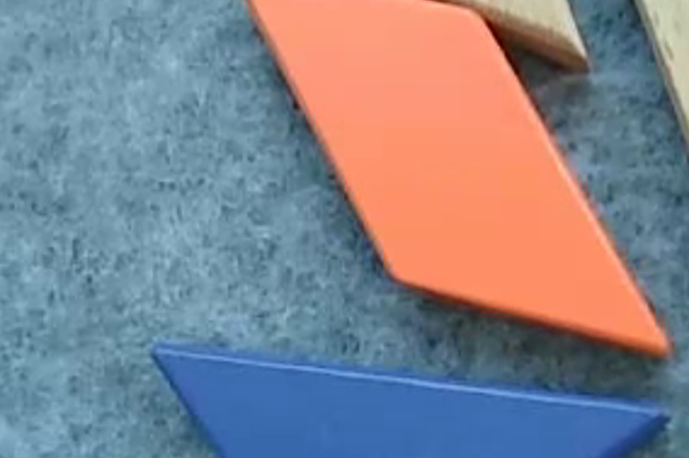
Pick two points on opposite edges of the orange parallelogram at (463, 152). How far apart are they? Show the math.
Physical size ≈ 2.5 cm
Opposite edges: (360, 212), (535, 111)
Size in the image = sqrt((535 - 360)^2 + (212 - 111)^2) = 202 px
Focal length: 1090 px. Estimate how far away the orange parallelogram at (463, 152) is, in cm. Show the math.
Distance from the camera = focal length * physical size / size in the image = 1090 * 2.5 / 202 = 13.5 cm
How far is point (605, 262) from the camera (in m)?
0.130
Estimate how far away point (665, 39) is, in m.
0.133
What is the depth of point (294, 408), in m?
0.136
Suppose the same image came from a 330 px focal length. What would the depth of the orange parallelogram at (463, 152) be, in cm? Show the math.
Distance from the camera = focal length * physical size / size in the image = 330 * 2.5 / 202 = 4.1 cm
